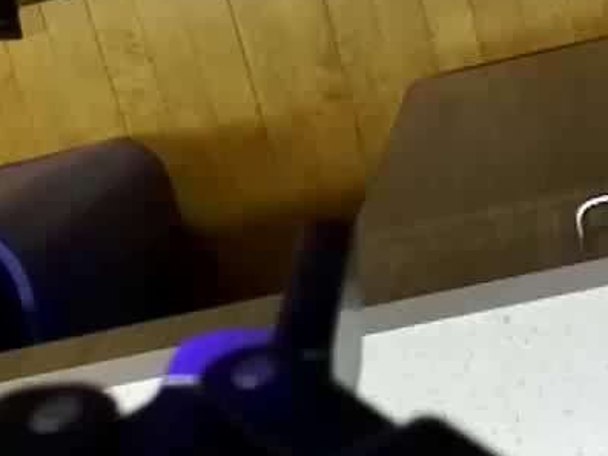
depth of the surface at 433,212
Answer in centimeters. About 80 cm.
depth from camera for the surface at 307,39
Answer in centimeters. About 140 cm.
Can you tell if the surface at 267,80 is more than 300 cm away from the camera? No.
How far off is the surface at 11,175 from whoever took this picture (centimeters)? About 134 cm.
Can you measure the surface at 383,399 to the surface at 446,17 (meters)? About 0.87 m.
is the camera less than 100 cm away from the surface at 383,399 Yes.
